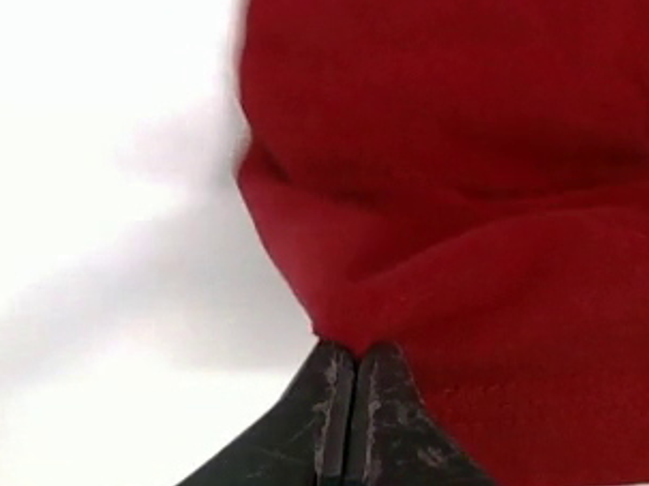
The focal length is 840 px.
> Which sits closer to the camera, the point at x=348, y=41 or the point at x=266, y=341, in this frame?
The point at x=348, y=41.
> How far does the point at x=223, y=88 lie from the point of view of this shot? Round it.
27 cm.
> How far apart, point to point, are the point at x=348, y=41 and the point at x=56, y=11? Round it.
9 cm.
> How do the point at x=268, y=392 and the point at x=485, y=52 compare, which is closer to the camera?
The point at x=485, y=52.
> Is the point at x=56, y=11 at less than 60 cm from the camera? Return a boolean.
True
